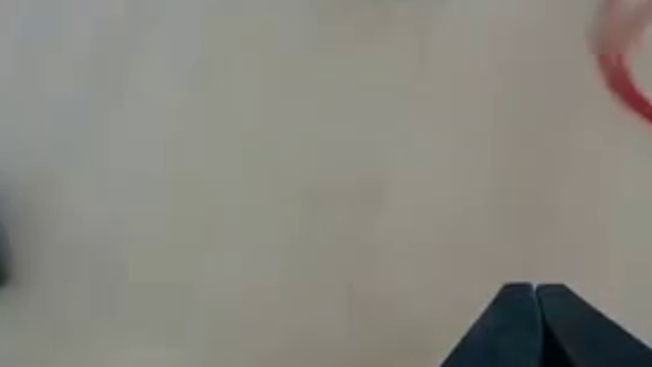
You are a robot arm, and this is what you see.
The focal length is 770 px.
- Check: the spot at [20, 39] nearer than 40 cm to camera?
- Yes
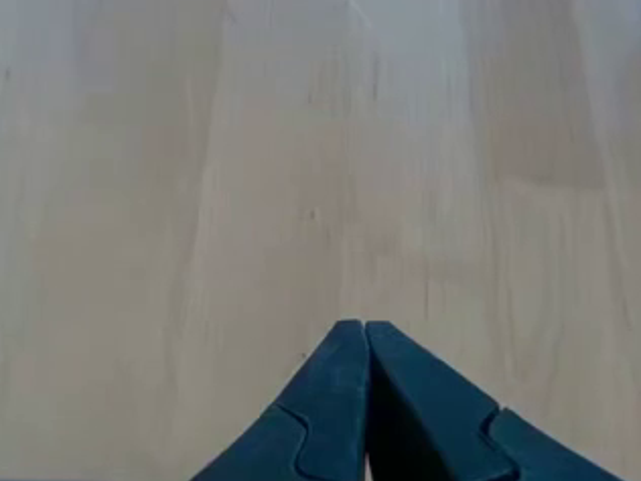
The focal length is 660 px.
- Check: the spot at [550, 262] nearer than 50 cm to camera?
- Yes
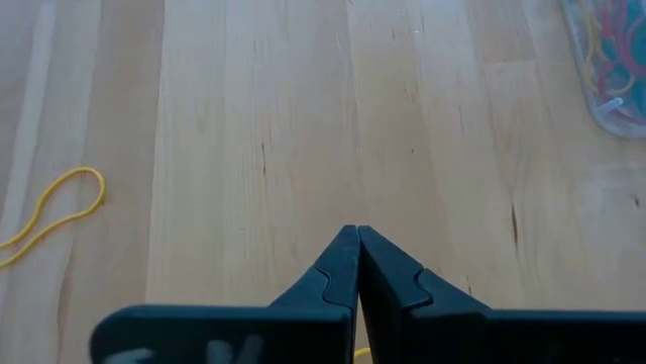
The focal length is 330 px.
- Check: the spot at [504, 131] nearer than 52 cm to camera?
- Yes
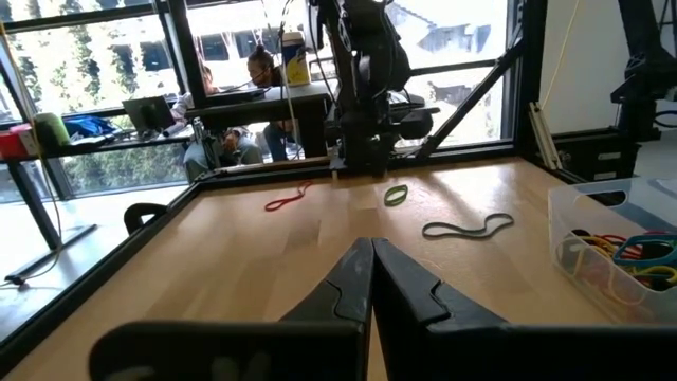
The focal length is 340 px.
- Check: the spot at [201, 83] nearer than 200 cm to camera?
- Yes
